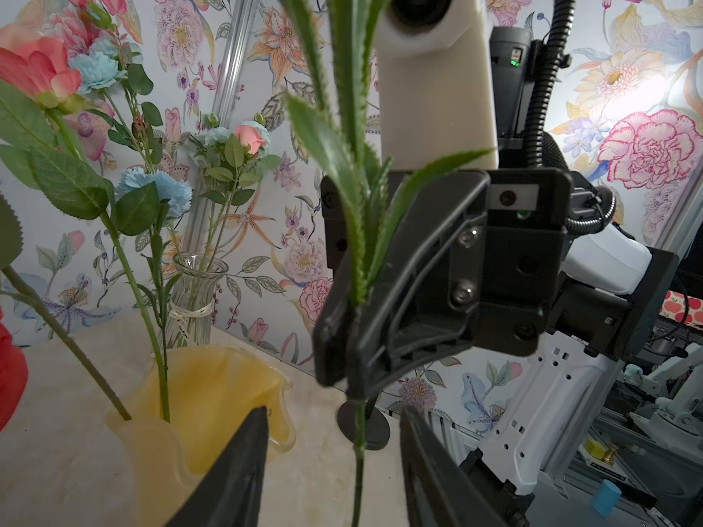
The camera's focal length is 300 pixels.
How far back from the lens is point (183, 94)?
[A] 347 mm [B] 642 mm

B

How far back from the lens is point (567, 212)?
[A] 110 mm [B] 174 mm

A

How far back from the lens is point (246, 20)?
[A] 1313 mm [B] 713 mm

B

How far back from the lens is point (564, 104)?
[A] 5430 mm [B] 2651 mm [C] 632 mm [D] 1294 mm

C

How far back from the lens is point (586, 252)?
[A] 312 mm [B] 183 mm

A

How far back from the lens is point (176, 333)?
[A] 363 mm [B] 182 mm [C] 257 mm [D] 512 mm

D

